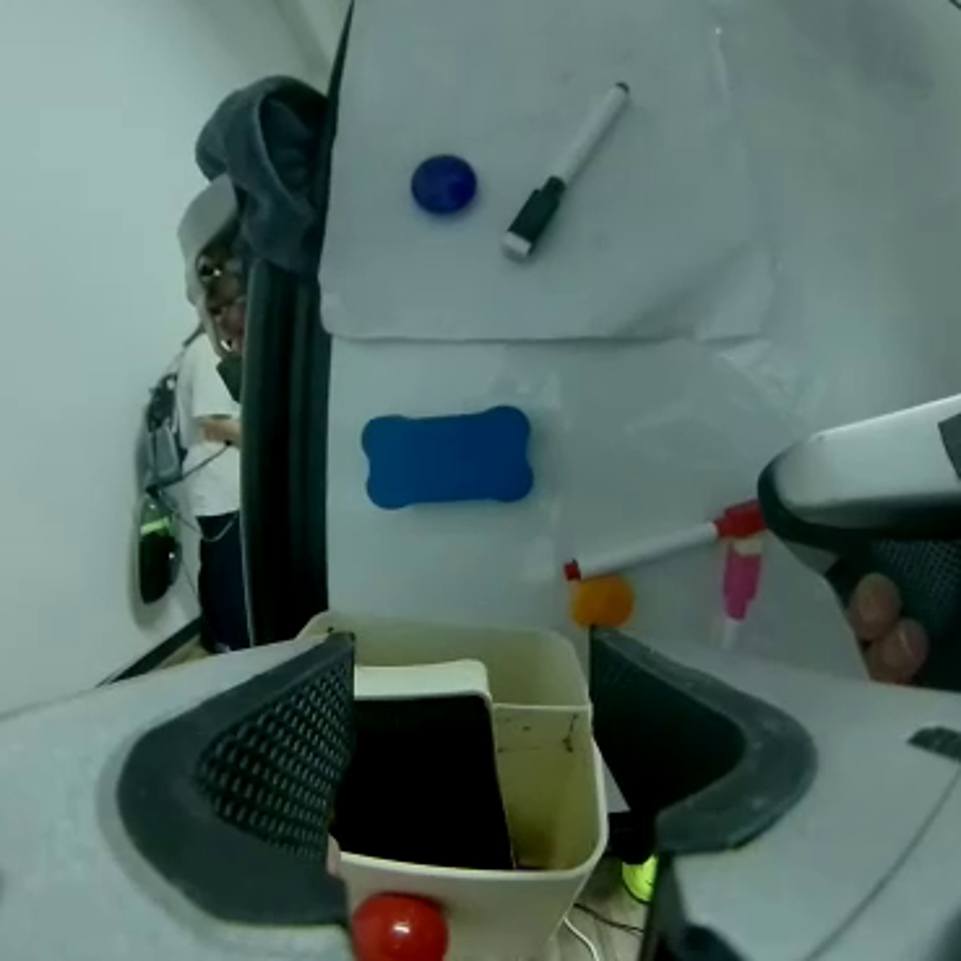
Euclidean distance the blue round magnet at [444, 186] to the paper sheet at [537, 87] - 78 millimeters
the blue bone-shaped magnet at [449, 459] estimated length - 66 millimeters
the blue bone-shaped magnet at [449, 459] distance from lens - 160 millimeters
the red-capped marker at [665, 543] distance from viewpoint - 165 millimeters
